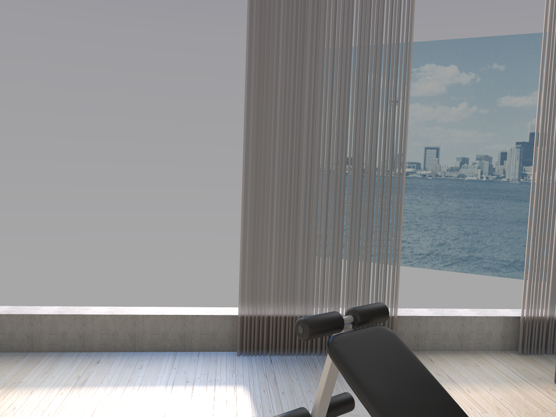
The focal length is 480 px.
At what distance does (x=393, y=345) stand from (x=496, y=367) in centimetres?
187

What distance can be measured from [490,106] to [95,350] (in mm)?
30786

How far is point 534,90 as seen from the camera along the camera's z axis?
93.6 ft

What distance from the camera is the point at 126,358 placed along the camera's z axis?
317 centimetres

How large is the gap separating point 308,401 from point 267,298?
791mm

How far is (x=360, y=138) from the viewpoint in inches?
128

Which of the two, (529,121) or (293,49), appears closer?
(293,49)

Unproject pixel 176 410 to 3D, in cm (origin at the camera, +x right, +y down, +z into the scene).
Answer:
(-53, 106, 252)

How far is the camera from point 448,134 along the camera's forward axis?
30634mm

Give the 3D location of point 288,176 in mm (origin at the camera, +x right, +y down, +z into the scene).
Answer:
(67, -215, 3207)

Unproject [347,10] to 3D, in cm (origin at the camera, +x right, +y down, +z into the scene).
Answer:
(45, -130, 315)

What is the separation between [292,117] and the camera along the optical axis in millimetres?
3202

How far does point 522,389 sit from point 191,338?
2124 mm

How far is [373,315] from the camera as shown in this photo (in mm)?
1893

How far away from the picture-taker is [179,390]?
2.75 meters

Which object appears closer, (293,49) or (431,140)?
(293,49)

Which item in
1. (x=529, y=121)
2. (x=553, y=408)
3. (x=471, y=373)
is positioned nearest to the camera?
(x=553, y=408)

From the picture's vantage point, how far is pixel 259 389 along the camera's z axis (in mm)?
2800

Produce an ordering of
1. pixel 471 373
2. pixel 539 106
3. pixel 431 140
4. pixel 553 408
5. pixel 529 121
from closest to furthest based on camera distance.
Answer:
pixel 553 408, pixel 471 373, pixel 539 106, pixel 529 121, pixel 431 140

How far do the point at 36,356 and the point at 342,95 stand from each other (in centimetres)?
264

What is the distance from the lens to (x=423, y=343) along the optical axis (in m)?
3.49

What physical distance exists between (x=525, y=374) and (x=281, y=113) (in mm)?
2335
